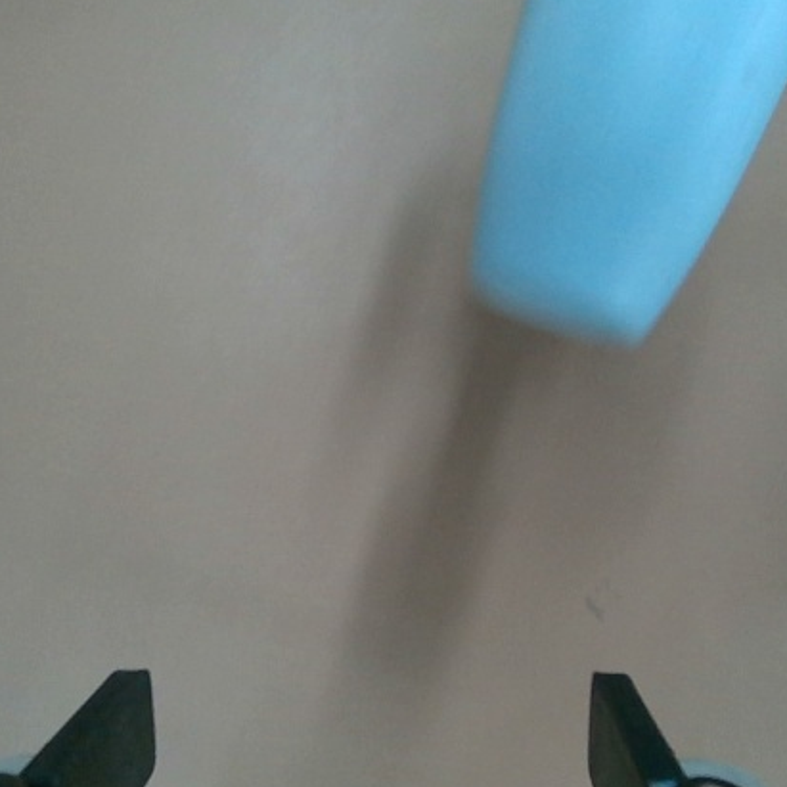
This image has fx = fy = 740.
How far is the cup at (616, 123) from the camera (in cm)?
28.4
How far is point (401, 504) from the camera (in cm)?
53.2
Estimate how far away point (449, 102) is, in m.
0.569
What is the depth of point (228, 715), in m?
0.495
